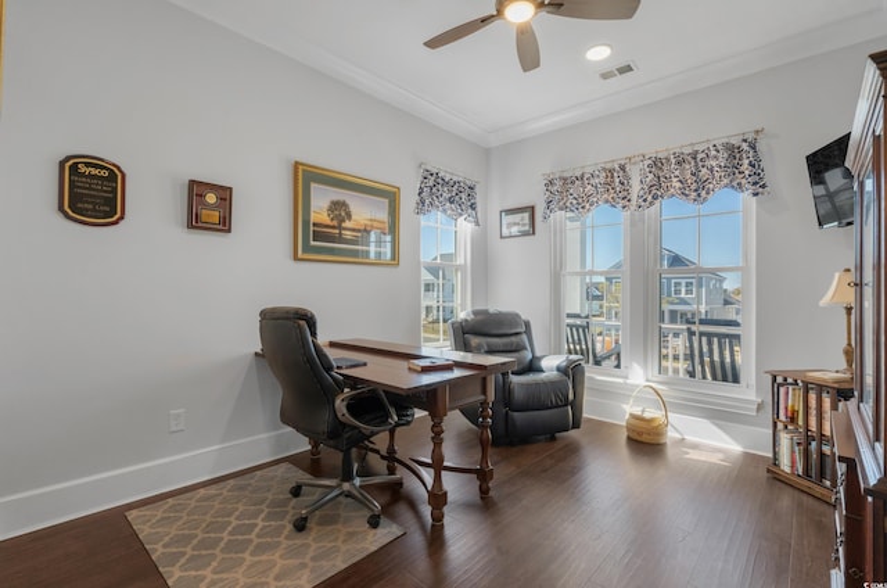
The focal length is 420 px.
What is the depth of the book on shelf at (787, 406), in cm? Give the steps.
Opposite edges: (789, 384), (789, 422)
True size ≈ 24.1 cm
Size in the image = 422 − 384 = 38 px
Distance = focal length × true size ÷ size in the image = 420 × 24.1 ÷ 38 = 266.4 cm
